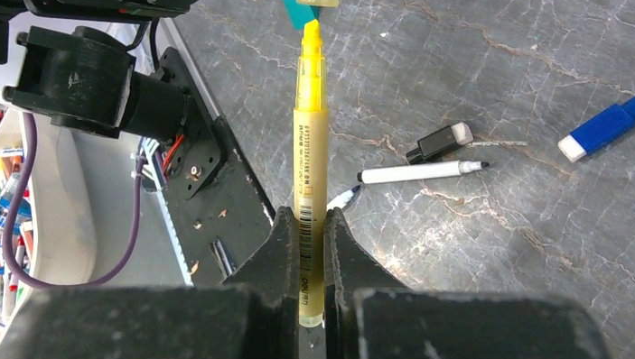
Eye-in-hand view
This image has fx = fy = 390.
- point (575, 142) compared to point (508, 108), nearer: point (575, 142)
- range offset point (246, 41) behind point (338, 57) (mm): 80
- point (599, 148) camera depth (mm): 189
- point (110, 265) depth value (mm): 484
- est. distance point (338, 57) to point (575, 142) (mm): 182
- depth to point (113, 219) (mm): 501
